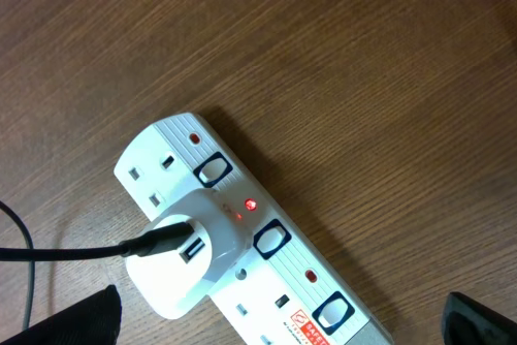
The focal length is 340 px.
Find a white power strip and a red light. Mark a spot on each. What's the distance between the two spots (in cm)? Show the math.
White power strip: at (309, 328), depth ≈ 18.8 cm
Red light: at (251, 205), depth ≈ 20.0 cm
Gap across the image ≈ 7.7 cm
Depth gap = 20.0 - 18.8 = 1.2 cm
Distance = sqrt(gap across the image^2 + depth gap^2) = sqrt(7.7^2 + 1.2^2) = 7.8 cm
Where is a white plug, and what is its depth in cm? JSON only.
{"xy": [175, 275], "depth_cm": 16.9}
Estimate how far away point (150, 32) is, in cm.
23.6
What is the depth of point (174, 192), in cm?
20.6
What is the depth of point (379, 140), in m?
0.200
